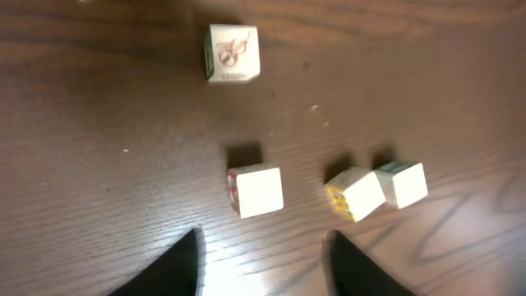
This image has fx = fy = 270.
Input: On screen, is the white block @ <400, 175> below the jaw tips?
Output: no
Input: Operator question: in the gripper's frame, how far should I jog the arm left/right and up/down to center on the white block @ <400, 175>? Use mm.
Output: right 116 millimetres; down 48 millimetres
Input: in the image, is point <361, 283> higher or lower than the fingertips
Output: lower
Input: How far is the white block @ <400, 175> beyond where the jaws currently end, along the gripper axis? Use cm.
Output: 12.3 centimetres
